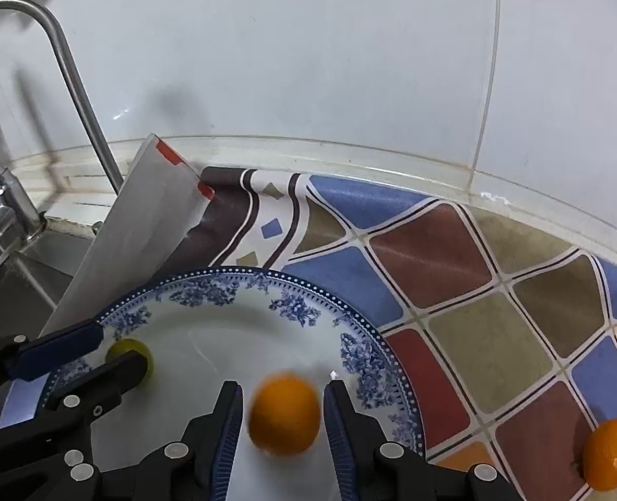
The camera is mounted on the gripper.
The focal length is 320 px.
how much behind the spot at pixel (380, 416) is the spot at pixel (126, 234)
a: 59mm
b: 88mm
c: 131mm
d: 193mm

a

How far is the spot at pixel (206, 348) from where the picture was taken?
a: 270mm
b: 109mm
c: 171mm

c

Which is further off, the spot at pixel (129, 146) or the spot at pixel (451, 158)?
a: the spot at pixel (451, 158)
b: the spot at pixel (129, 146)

b

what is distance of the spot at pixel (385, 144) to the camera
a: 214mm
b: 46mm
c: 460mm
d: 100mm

a

